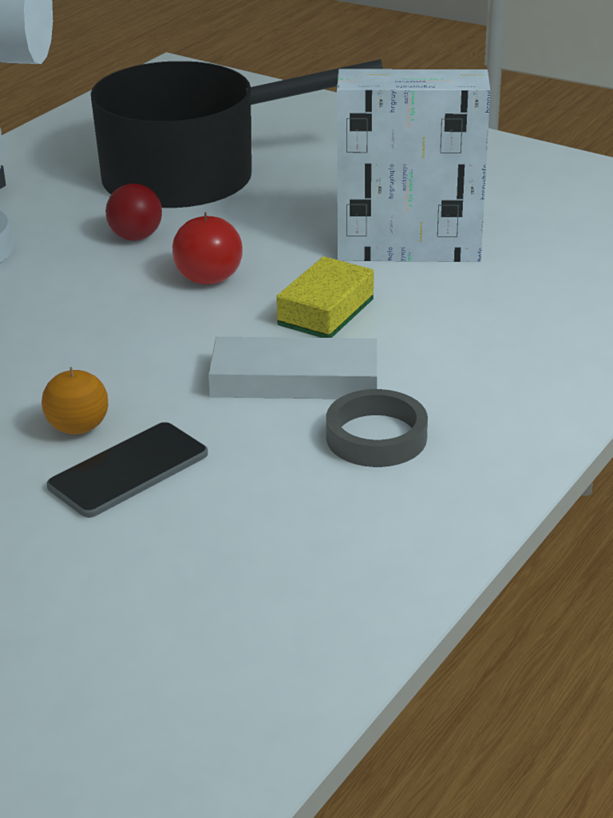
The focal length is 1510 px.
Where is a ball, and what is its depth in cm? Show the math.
Pixel: (133, 212)
Edges: (105, 212), (161, 212)
Size in the image = 161 - 105 = 56 px
Physical size ~ 6.5 cm
Distance from the camera = focal length * physical size / size in the image = 1510 * 6.5 / 56 = 175.3 cm
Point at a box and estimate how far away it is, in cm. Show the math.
Pixel: (292, 367)
Edges: (210, 366), (377, 368)
Size in the image = sqrt((377 - 210)**2 + (368 - 366)**2) = 167 px
Physical size ~ 16.6 cm
Distance from the camera = focal length * physical size / size in the image = 1510 * 16.6 / 167 = 150.1 cm
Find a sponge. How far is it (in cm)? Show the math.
Pixel: (325, 297)
Edges: (303, 273), (348, 322)
Size in the image = sqrt((348 - 303)**2 + (322 - 273)**2) = 67 px
Physical size ~ 7.5 cm
Distance from the camera = focal length * physical size / size in the image = 1510 * 7.5 / 67 = 169.0 cm
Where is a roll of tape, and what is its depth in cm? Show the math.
Pixel: (377, 447)
Edges: (326, 428), (427, 428)
Size in the image = 427 - 326 = 101 px
Physical size ~ 9.5 cm
Distance from the camera = focal length * physical size / size in the image = 1510 * 9.5 / 101 = 142.0 cm
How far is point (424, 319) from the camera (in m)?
1.636
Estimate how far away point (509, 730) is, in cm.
232.0
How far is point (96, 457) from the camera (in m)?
1.418
